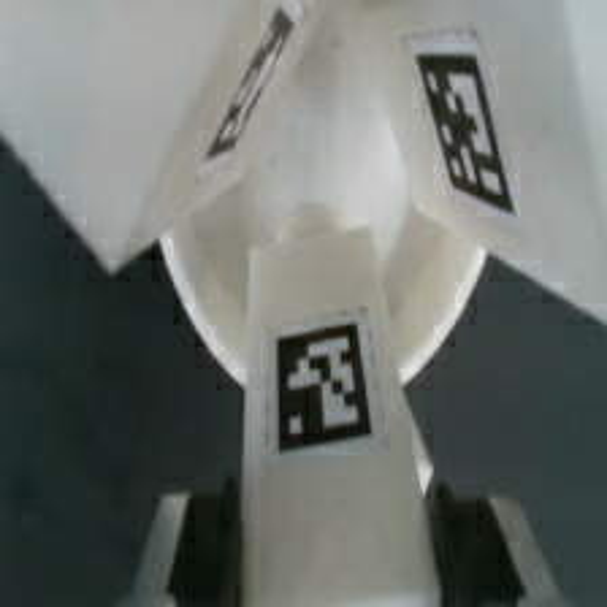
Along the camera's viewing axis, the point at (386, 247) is 16.2 centimeters out.
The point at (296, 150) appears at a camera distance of 14.8 centimeters.
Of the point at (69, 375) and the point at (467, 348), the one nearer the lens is the point at (69, 375).
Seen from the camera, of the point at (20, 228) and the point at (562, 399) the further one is the point at (562, 399).
